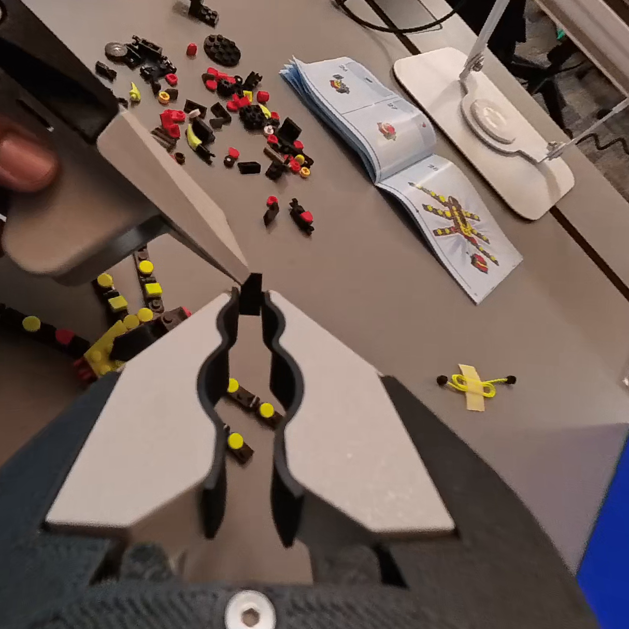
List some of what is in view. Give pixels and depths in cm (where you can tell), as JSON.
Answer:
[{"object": "taped yellow string", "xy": [474, 385]}, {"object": "partly built model", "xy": [127, 339], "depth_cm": 18.9}, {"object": "open instruction booklet", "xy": [401, 167], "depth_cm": 39.8}]

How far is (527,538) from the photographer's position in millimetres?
67

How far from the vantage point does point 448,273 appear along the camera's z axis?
37.1 centimetres

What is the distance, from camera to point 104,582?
0.05 metres

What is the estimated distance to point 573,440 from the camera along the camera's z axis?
0.35 m

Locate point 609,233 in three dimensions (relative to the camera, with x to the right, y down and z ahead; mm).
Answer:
(330, -90, 546)

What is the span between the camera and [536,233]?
1.540 feet

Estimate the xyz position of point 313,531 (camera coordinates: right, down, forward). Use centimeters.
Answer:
(-0.1, 3.8, 7.1)

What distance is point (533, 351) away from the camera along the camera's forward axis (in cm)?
38.0

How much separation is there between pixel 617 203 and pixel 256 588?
0.68m

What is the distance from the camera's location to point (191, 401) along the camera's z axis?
83mm

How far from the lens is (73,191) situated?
124 mm
